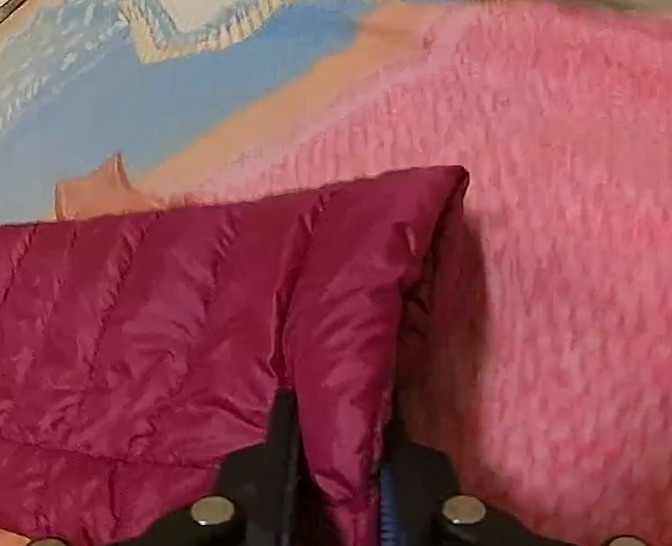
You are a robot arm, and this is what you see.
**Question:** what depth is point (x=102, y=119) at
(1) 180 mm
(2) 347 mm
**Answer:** (2)

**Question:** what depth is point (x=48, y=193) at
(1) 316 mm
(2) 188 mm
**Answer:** (1)

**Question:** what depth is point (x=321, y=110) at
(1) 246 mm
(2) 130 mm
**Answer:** (1)

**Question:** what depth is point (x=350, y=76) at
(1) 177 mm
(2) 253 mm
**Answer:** (2)

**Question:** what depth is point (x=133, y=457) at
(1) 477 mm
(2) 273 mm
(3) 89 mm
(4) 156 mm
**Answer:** (4)

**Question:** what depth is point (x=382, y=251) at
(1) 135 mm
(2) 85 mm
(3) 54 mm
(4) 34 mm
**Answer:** (1)

